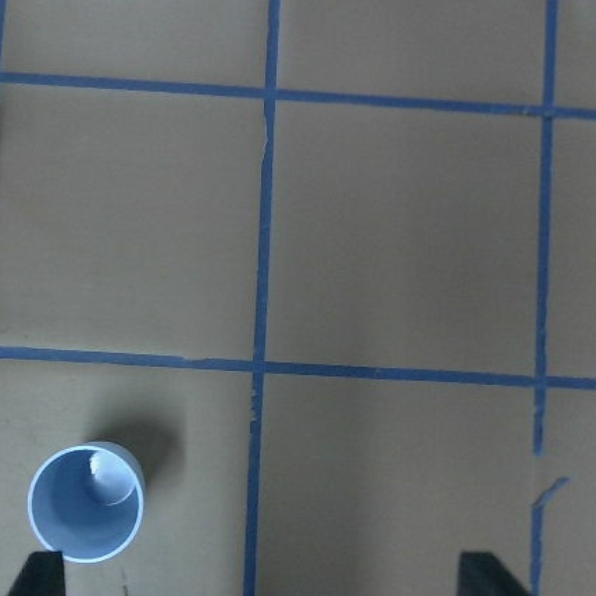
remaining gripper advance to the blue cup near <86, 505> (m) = 0.35
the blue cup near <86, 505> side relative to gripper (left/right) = left
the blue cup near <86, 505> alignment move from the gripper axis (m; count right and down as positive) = [-0.11, 0.12]
